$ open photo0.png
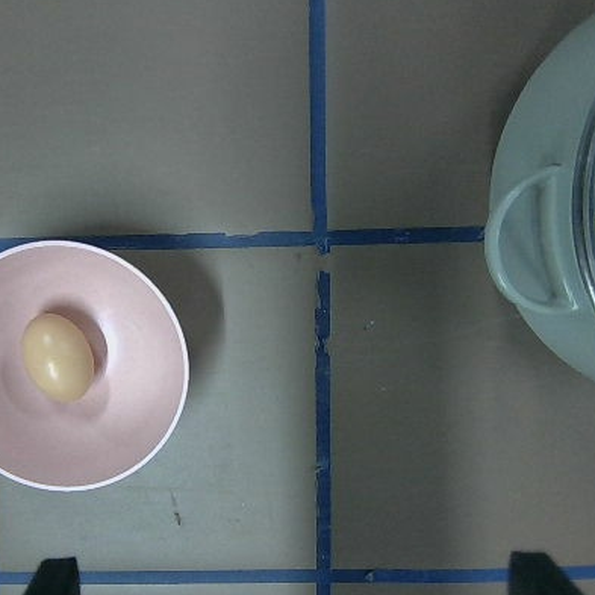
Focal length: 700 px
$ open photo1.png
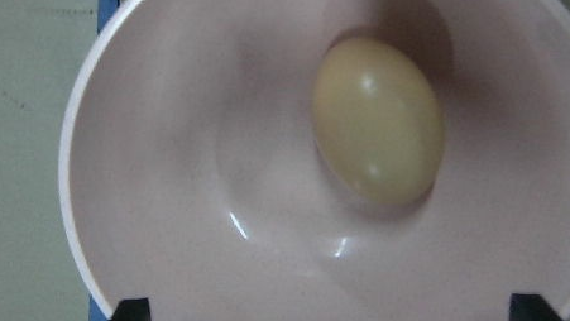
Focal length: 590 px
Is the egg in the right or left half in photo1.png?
Right
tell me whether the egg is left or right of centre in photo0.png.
Left
